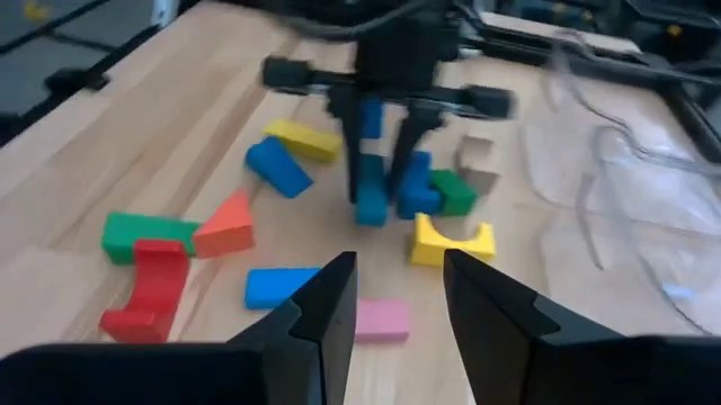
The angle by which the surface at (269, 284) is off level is 3 deg.
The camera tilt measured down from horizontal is 48 deg.
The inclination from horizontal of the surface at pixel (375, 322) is 1 deg.
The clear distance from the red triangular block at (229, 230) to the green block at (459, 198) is 15.8 cm.
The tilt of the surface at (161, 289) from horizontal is 17 deg.
